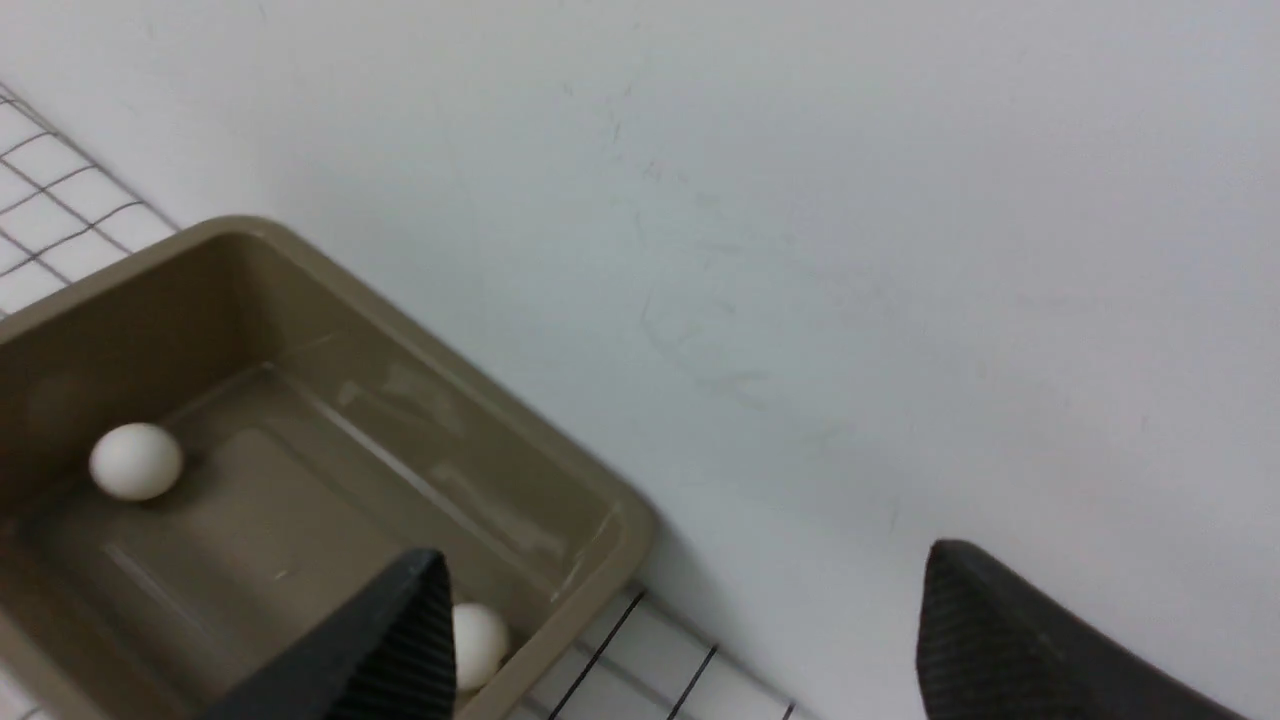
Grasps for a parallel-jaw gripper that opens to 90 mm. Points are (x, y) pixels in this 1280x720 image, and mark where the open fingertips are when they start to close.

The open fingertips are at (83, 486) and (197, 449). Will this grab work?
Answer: Yes

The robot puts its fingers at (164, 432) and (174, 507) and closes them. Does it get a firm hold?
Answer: Yes

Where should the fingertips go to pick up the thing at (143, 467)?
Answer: [[60, 511], [220, 438]]

